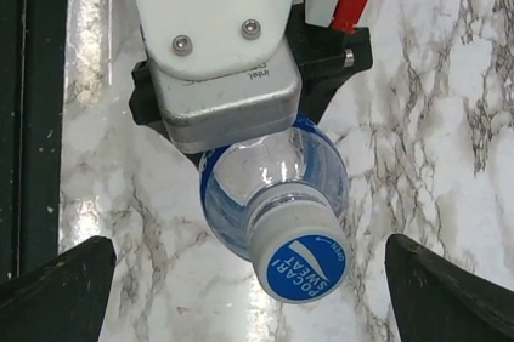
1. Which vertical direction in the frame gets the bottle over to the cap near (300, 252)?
down
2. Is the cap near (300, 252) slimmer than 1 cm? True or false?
False
